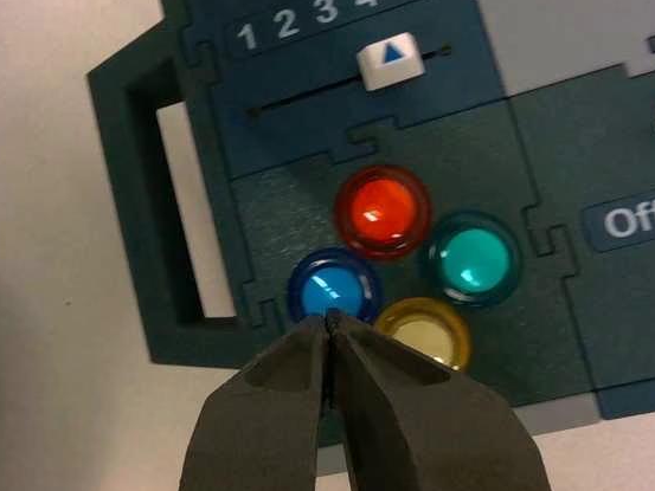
Q: Please report the distance between the lens and point (573, 111).
A: 6.6 inches
Q: Please report the distance between the lens and the teal button located at (474, 259).
A: 6.3 inches
Q: Please report the distance between the lens and the blue button located at (332, 289).
A: 6.5 inches
Q: Please report the distance between the lens and the white knob located at (391, 59).
A: 6.3 inches
Q: Please report the distance between the lens and the yellow button located at (425, 333).
A: 6.4 inches
Q: Please report the distance between the lens and point (521, 351).
A: 6.6 inches
Q: Work out how far the red button located at (384, 211) is from the camera's viewpoint.
A: 6.5 inches
Q: How far back from the lens is point (469, 76)?
A: 6.7 inches
